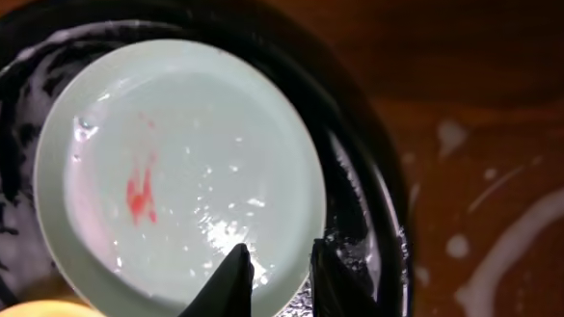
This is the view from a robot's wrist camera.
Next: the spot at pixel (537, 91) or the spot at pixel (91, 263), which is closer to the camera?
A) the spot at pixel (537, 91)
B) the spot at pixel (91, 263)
A
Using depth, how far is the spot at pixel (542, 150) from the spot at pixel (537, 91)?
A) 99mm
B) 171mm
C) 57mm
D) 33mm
D
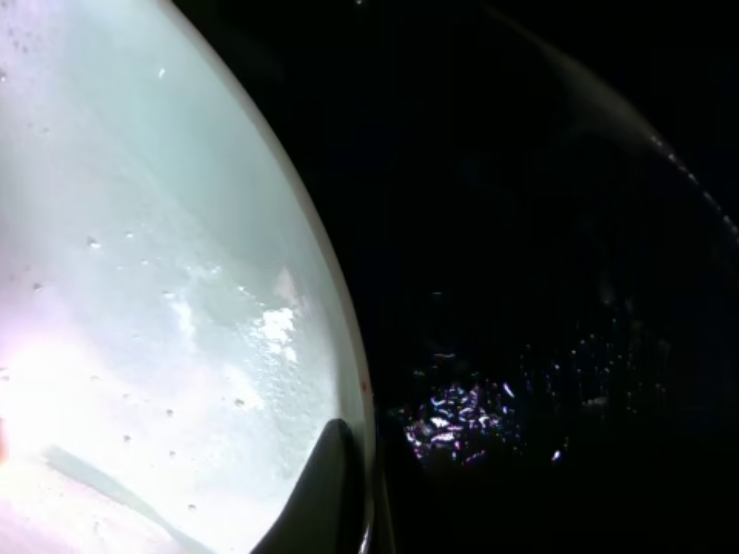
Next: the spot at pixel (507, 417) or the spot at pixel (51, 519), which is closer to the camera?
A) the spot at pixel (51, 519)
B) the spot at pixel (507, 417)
B
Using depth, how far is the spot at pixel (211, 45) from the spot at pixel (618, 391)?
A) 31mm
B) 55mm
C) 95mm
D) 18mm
C
